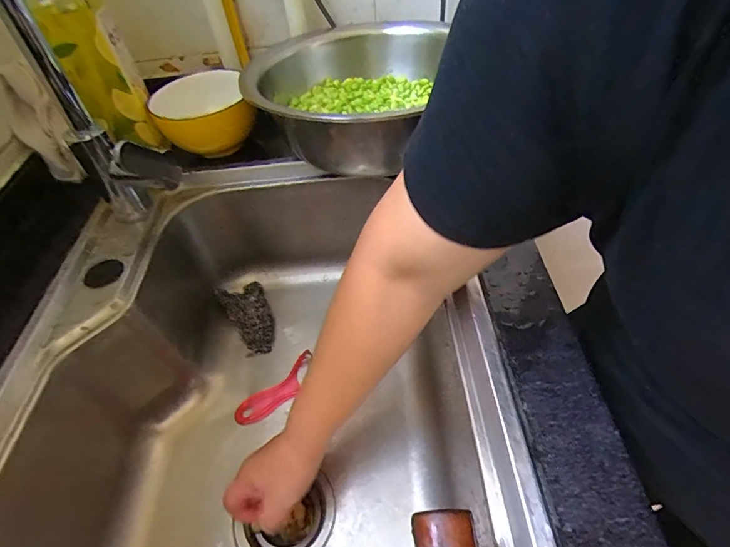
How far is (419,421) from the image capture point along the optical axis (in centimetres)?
48.5

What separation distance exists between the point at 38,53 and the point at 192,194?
0.200m

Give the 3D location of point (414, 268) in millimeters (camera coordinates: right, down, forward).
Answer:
(38, -4, 318)

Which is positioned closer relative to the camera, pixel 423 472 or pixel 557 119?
pixel 557 119

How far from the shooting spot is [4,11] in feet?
1.081

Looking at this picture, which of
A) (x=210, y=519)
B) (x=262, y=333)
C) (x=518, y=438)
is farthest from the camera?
(x=262, y=333)

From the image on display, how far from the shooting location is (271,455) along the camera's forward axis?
39.9 centimetres

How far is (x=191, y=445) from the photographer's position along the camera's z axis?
19.21 inches

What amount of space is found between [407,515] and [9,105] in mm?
668

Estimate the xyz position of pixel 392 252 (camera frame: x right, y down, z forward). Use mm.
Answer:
(21, -16, 316)

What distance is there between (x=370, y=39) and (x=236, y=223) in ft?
1.069

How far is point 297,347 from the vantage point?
1.881 feet

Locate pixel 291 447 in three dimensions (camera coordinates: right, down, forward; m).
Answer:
(-0.069, 0.164, 0.392)

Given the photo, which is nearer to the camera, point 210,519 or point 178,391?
point 210,519

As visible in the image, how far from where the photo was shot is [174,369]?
0.503 m

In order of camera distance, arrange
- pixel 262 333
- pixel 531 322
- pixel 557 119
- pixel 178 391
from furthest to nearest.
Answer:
pixel 262 333 → pixel 178 391 → pixel 531 322 → pixel 557 119

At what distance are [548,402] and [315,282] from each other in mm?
388

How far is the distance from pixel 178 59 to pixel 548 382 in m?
0.691

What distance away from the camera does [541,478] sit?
27.6 centimetres

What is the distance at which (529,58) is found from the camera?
23.1cm

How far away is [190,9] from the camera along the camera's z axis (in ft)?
2.067

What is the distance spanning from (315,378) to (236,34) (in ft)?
1.803

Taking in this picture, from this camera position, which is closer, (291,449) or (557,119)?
(557,119)
